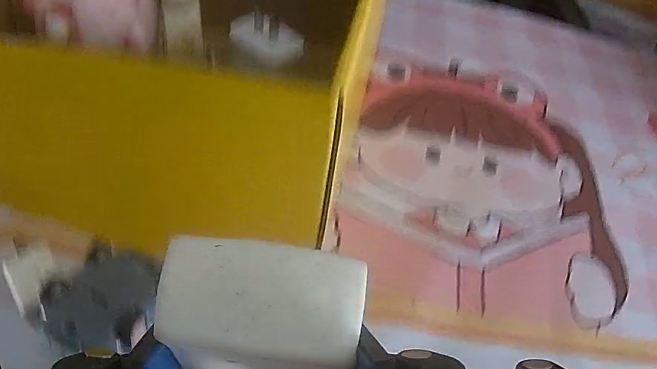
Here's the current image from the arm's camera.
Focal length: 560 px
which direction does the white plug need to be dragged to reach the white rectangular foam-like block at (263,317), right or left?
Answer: right
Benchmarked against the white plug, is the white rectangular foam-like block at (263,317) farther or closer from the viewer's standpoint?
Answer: closer
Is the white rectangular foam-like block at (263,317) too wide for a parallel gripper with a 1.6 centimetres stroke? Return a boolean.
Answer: True
